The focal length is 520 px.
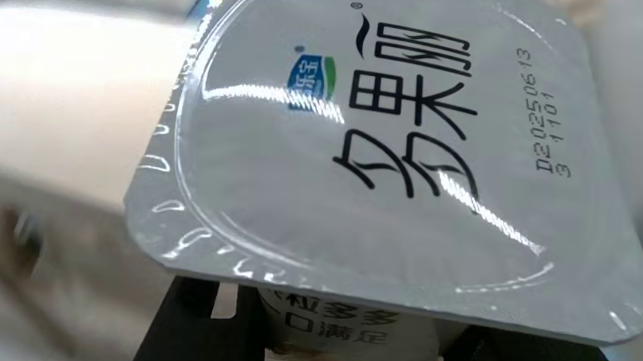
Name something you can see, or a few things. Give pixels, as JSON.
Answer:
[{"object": "cup", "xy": [378, 131]}]

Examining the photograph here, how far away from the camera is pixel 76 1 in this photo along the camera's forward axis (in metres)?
0.719

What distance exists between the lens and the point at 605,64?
571mm

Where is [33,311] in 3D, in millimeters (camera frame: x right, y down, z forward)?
(-615, 282, 1085)

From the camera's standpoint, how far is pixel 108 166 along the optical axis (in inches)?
21.00

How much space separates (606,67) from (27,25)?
2.347 feet

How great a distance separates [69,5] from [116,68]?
0.555ft

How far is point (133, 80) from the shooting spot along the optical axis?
2.019 feet

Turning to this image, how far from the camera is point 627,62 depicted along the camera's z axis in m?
0.502

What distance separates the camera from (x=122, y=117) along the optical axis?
1.893ft

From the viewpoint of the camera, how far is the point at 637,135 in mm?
445

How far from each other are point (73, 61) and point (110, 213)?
24.1 centimetres

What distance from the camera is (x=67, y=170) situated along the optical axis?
530 mm

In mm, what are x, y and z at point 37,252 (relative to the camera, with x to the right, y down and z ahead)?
(-573, 145, 1024)

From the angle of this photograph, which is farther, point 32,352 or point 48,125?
point 32,352

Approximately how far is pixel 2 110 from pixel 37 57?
0.094m
